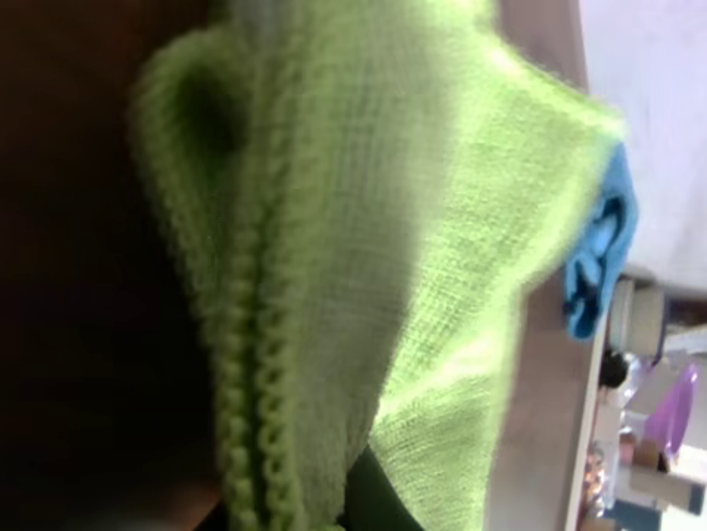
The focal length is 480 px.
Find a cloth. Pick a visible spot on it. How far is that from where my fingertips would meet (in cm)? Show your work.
Where the fingertips would meet: at (300, 435), depth ≈ 9.5 cm
Cloth: at (594, 264), depth ≈ 47.5 cm
Forward = object depth - fingertip depth = 47.5 - 9.5 = 38.0 cm
Right of the fingertips ≈ 28.9 cm
Down from the fingertips ≈ -3.5 cm
Straight-line distance = sqrt(forward^2 + right^2 + down^2) = sqrt(38.0^2 + 28.9^2 + (-3.5)^2) = 47.9 cm
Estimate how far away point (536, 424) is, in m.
0.46
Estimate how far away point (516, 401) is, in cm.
36.0
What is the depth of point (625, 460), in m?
1.48
